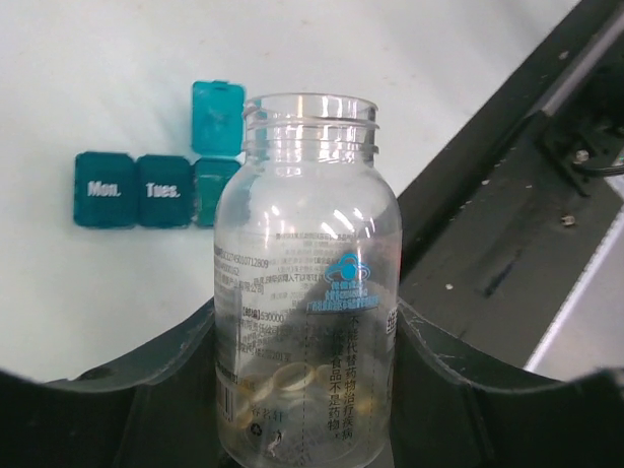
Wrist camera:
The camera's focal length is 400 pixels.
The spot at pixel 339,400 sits 0.094 m from the camera.
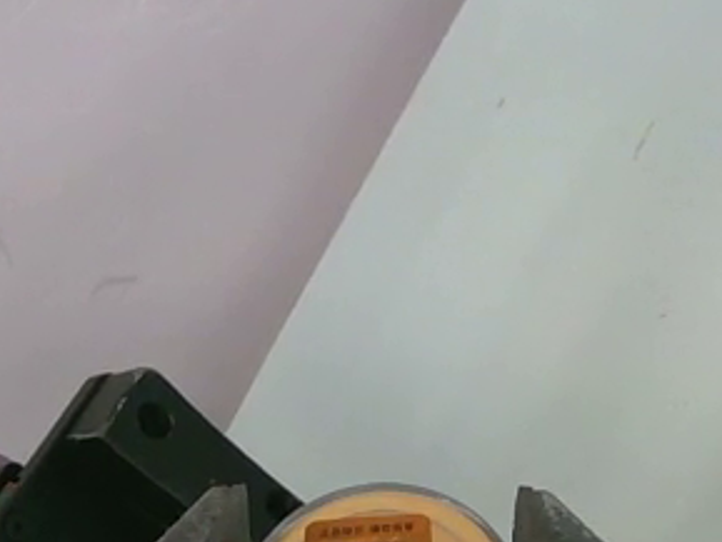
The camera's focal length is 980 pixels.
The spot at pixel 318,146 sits 0.817 m from the camera.
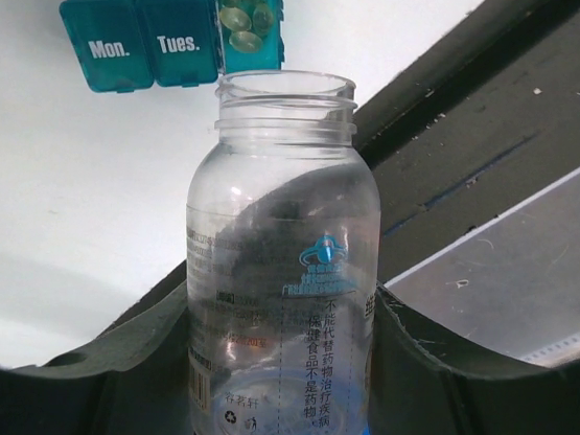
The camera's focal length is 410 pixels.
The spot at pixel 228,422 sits 0.095 m from the camera.
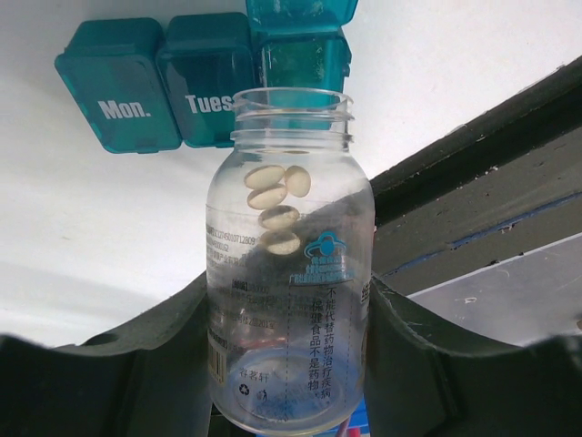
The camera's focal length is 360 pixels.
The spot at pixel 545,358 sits 0.037 m from the camera.
